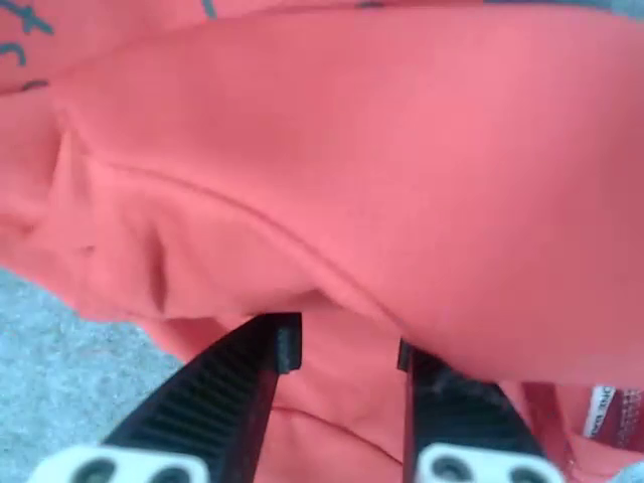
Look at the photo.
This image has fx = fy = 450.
Q: Is it more than 40 cm from the camera to the surface at (362, 364)?
1. Yes 2. No
A: 2
Q: Is it more than 6 cm from the camera to the surface at (154, 15)?
1. No 2. Yes
A: 2
Q: Is it more than 20 cm from the camera to the surface at (220, 347)?
1. Yes 2. No
A: 2
Q: Is it more than 3 cm from the camera to the surface at (511, 460)?
1. Yes 2. No
A: 1
Q: Is it more than 10 cm from the camera to the surface at (85, 372)?
1. Yes 2. No
A: 1
